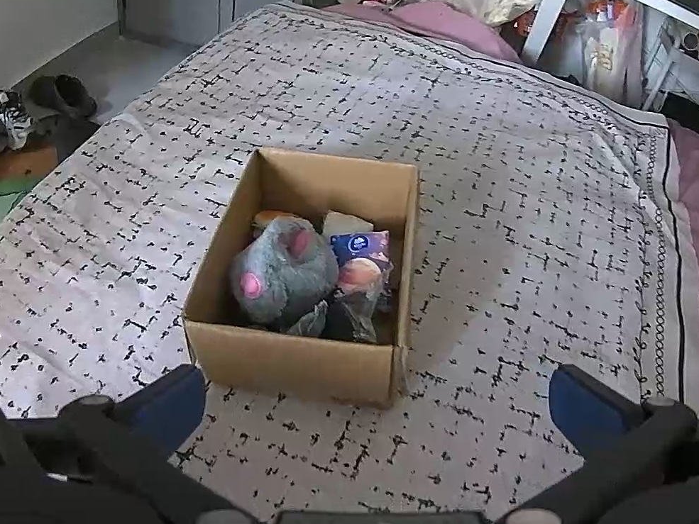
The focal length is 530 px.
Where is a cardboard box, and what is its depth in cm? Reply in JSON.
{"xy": [233, 354], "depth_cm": 35.1}
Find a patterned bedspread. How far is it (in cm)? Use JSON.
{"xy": [556, 252], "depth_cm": 55.9}
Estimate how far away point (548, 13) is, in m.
0.905
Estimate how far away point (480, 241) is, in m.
0.550
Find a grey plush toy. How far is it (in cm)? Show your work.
Position in the image: (284, 277)
Edges: (235, 258), (334, 287)
Span in pixels = sqrt((334 - 235)^2 + (287 - 258)^2) = 103 px
Real span: about 8.3 cm
Distance = focal length * real span / span in pixels = 530 * 8.3 / 103 = 42.7 cm
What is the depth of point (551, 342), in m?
0.477
